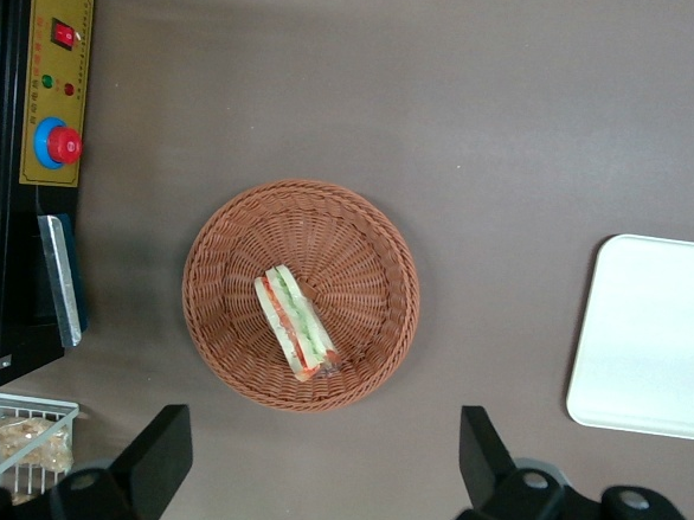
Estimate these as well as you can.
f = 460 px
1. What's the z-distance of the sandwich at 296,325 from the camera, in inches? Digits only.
21.0
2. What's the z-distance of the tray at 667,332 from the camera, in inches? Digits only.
23.1
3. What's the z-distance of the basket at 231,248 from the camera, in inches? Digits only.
23.8
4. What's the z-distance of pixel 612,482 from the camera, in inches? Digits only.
24.7
